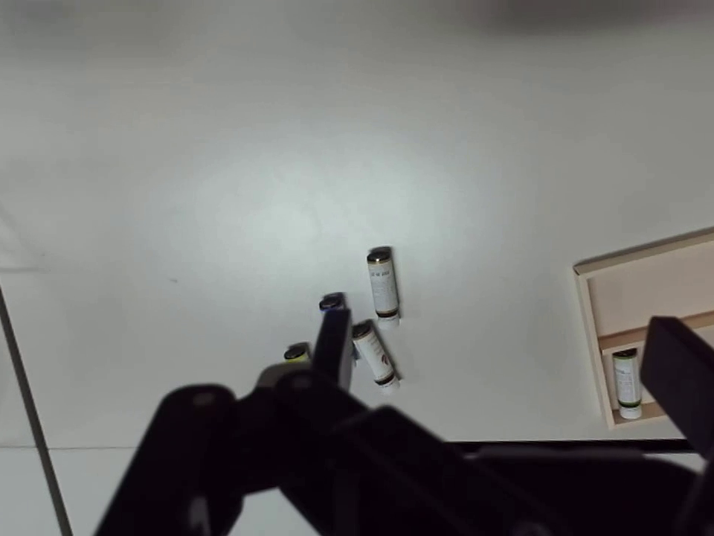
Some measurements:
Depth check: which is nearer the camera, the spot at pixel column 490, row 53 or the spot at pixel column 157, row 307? The spot at pixel column 490, row 53, by the look of it.
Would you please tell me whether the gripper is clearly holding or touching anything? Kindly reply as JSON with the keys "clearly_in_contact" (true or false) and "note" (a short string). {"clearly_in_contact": false, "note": "The dark gripper parts overlap some small bottles in view, but no grip or contact is clear."}
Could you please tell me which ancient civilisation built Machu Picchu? The Inca
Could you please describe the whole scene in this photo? The photo looks down on a pale, smooth surface with several small bottles or tubes lying on it, partly hidden by dark gripper parts along the bottom edge. At the right is a shallow, light wooden tray with dividers, and another small bottle or tube lies in one of its compartments.
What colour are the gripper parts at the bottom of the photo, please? Black
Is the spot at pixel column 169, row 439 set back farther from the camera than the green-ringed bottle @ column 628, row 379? No
